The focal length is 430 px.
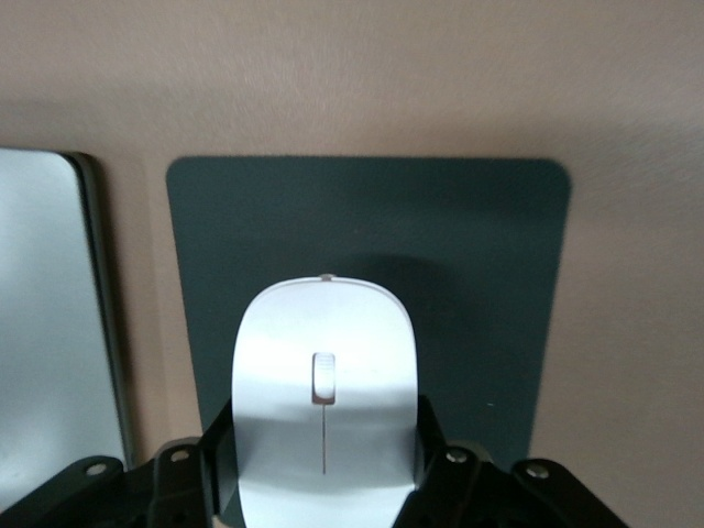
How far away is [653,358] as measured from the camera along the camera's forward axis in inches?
6.95

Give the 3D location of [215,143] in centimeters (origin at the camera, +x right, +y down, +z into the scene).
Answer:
(-5.8, -5.2, 17.5)

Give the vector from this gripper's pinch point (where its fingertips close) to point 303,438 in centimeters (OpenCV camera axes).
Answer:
(-0.7, -0.7, -2.6)

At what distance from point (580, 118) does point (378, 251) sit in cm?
8.9

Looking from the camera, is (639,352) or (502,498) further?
(639,352)

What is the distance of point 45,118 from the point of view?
0.182m

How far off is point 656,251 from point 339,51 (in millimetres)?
143

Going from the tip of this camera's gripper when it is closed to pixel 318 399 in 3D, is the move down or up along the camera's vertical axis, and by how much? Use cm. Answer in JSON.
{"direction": "up", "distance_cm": 2.0}

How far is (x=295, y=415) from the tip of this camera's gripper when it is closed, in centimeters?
3.3

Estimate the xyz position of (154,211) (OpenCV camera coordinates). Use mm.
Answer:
(-89, -25, 188)

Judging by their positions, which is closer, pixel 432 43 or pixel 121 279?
pixel 432 43

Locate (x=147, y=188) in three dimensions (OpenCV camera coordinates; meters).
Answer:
(-0.091, -0.035, 0.185)

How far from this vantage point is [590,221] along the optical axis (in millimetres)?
163

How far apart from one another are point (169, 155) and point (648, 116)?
0.606 feet

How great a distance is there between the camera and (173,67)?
0.551ft

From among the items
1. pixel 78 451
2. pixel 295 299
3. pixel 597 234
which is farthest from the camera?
pixel 78 451

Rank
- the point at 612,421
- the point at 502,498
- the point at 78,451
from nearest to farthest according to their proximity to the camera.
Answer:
the point at 502,498
the point at 612,421
the point at 78,451

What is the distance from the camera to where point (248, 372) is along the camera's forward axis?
0.447 feet

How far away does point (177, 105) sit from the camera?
0.565ft

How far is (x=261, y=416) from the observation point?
13.7 cm

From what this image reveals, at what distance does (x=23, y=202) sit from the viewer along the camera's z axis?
183 millimetres

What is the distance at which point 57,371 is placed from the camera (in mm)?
210

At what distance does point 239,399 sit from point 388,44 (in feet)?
0.442

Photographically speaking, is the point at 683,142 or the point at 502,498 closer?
the point at 502,498

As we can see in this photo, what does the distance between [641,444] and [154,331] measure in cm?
23.3

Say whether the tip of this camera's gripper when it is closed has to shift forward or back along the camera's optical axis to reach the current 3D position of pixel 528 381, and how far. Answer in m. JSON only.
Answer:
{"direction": "forward", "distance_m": 0.023}
